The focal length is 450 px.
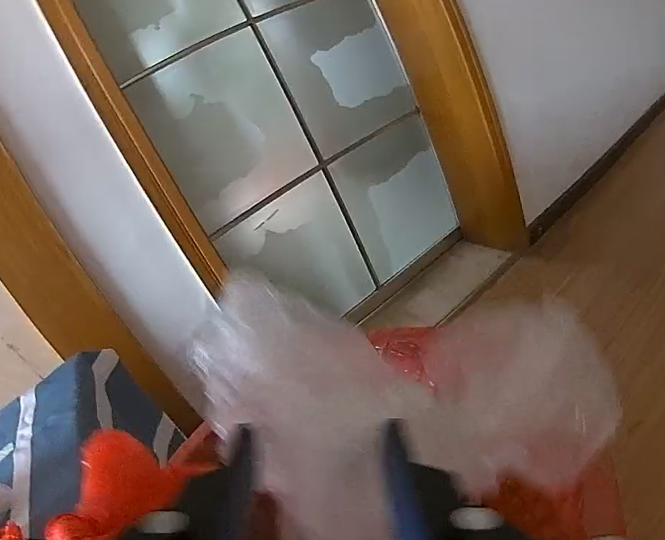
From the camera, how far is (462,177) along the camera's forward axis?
155.4cm

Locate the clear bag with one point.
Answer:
[395,387]

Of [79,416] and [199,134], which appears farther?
[199,134]

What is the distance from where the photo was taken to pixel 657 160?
1688 mm

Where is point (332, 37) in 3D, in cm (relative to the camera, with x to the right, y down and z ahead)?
(0.3, -74.1, 130.8)

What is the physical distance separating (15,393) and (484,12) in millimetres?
1663

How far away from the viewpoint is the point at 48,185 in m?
0.765

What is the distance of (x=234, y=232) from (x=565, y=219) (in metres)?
1.234

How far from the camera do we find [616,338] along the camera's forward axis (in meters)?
1.069

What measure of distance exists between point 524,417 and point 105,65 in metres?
0.923

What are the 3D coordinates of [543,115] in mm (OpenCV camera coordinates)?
(764, -578, 1469)

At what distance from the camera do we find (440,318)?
1449mm

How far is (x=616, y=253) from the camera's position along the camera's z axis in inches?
52.58

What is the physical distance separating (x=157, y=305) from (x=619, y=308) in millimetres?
1247

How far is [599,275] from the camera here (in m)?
1.293

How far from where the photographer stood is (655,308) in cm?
107.6

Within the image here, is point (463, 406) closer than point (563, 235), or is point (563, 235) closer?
point (463, 406)

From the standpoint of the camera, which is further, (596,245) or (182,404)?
(596,245)
